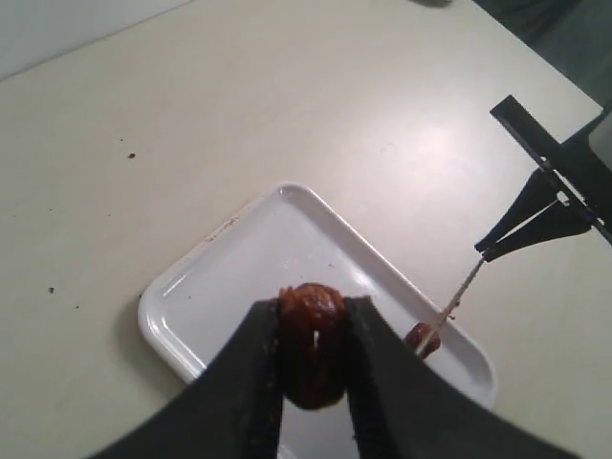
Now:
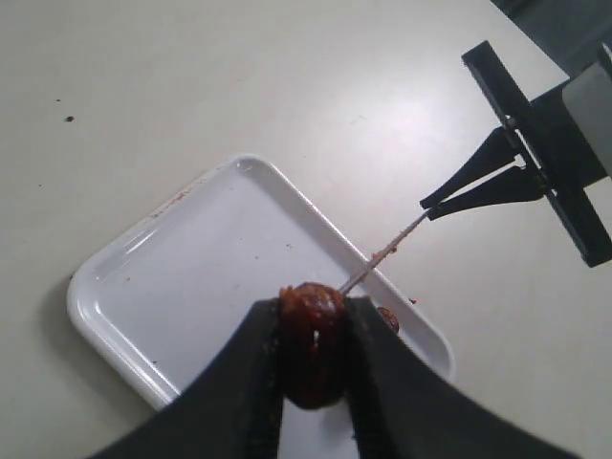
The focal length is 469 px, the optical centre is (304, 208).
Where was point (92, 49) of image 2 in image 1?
[150, 94]
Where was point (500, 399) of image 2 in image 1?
[544, 413]
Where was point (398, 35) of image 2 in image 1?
[422, 69]
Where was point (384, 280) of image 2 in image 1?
[423, 298]
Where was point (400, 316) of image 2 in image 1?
[441, 332]
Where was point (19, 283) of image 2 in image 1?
[96, 301]
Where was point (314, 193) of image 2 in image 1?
[351, 217]
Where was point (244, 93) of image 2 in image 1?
[283, 127]
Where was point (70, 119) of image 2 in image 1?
[132, 155]
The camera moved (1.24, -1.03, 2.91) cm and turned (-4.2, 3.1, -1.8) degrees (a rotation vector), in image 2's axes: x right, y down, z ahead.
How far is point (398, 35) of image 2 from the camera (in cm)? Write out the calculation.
Match in image 1: (422, 69)
Lens distortion: small
With the camera's turn undone = (422, 69) rotated by (4.2, -3.1, 1.8) degrees = (403, 36)
Disparity in x = 403 − 398 = 5 px, too small to triangulate
Depth ≈ 63.1 cm
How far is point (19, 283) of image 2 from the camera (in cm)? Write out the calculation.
Match in image 1: (96, 301)
Lens distortion: small
With the camera's turn undone = (96, 301) rotated by (4.2, -3.1, 1.8) degrees = (65, 261)
Disparity in x = 65 − 19 = 46 px
Pixels from centre = 65 − 304 = -239 px
Depth = (focal length × move right − pixels from centre × move ahead) / disparity = (469 × 1.24 − (-239) × 2.91) / 46 = (581.56 − (-695.49)) / 46 = 1277.05 / 46 = 27.8 cm
